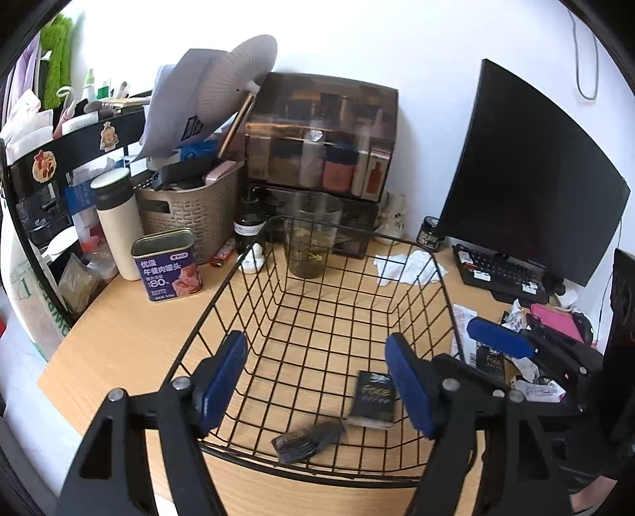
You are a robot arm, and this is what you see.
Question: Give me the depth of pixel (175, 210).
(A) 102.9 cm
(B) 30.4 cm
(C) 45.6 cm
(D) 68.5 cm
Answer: (B)

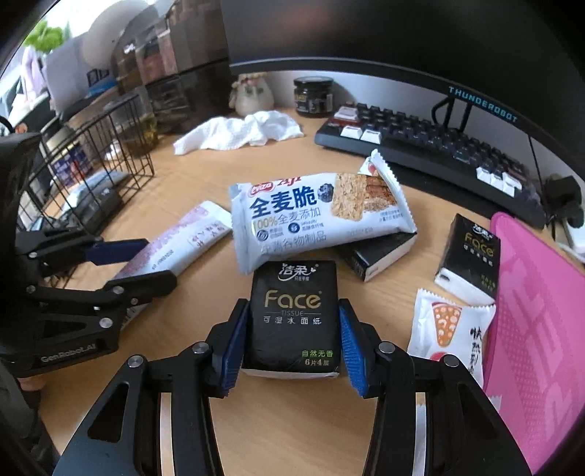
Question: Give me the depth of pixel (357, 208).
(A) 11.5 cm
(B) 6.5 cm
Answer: (A)

